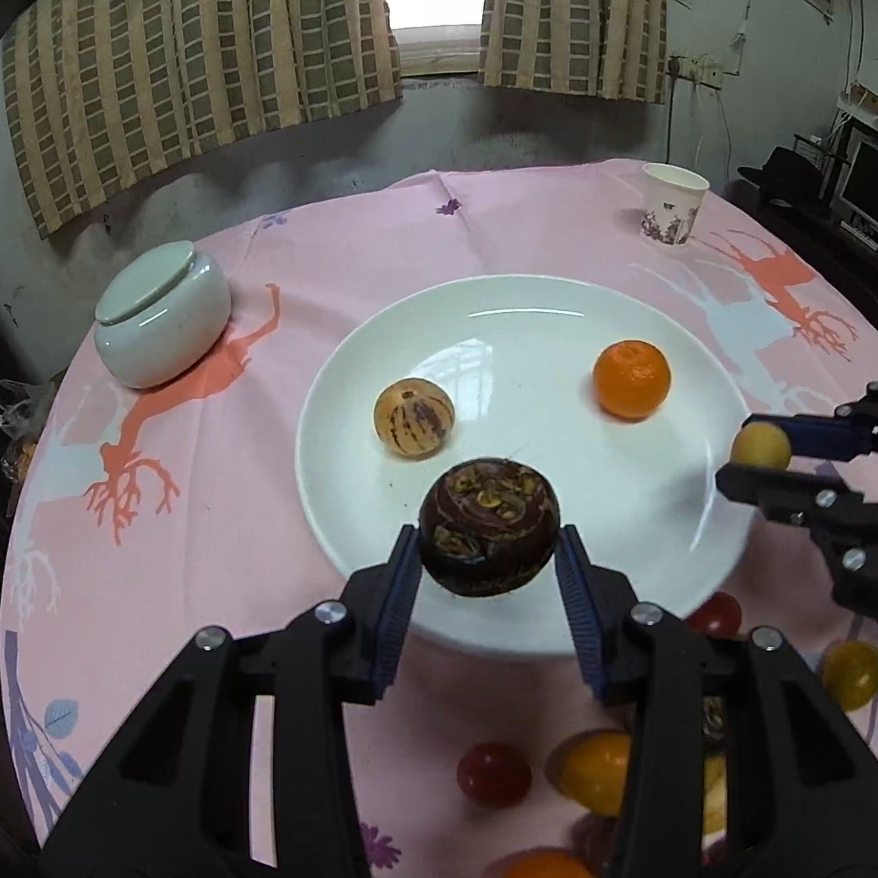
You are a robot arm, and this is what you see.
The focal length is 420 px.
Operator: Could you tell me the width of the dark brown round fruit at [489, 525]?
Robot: About 0.038 meters.
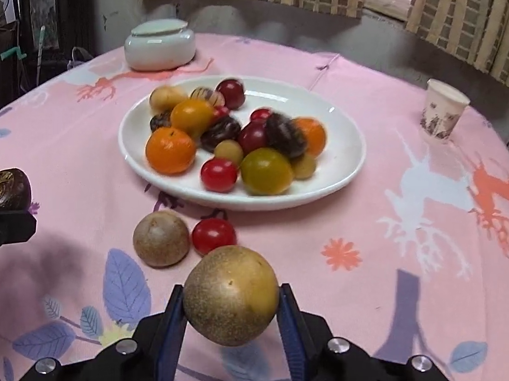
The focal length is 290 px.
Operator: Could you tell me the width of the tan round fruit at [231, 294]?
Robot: About 0.037 meters.
